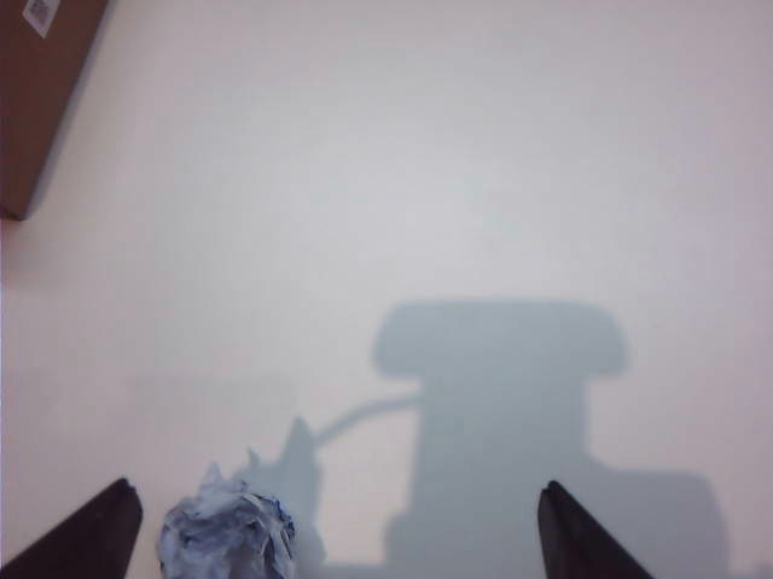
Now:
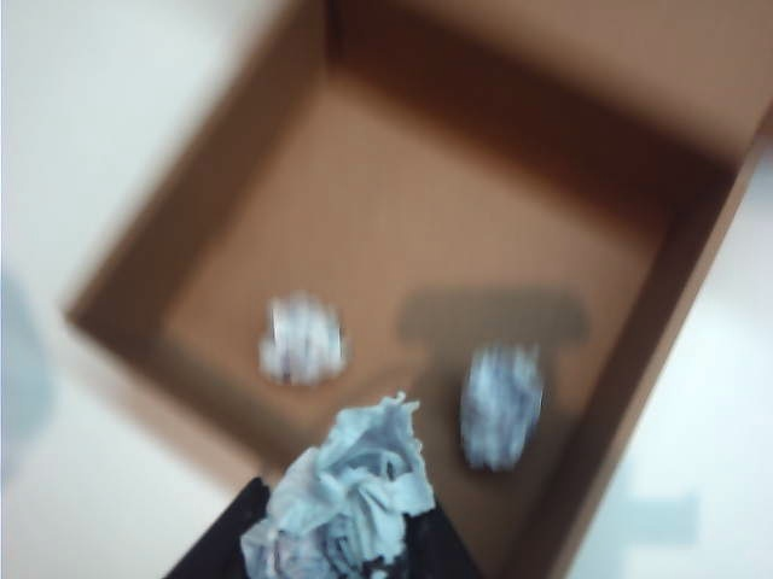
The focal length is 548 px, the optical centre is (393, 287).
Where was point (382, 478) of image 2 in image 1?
moved
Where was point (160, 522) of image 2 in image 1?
out of view
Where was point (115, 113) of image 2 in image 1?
out of view
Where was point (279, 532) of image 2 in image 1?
moved
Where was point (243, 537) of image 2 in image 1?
on the gripper
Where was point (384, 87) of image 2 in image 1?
out of view
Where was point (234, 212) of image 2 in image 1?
out of view
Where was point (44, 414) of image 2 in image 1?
out of view
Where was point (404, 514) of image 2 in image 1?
moved
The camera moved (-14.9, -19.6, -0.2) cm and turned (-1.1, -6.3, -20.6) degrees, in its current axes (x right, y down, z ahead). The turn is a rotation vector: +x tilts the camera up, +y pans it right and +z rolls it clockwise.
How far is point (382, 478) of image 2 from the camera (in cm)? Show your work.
In image 1: it moved, so can't triangulate
Estimated depth ≈ 9.2 cm
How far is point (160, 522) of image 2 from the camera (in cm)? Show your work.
In image 1: out of view, so can't triangulate
Estimated depth ≈ 25.0 cm
